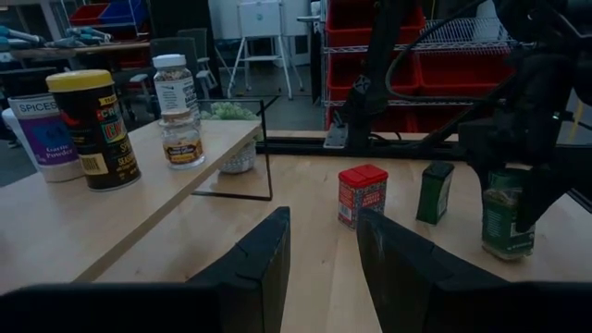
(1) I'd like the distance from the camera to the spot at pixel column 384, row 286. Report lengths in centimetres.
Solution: 8.1cm.
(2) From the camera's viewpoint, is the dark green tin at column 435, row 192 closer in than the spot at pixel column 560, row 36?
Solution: No.
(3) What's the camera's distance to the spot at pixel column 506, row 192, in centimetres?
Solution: 35.1cm.
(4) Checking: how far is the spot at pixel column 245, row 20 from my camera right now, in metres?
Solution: 4.799m.
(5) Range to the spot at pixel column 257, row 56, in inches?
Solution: 202.0in.
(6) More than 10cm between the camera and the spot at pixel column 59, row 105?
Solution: Yes.
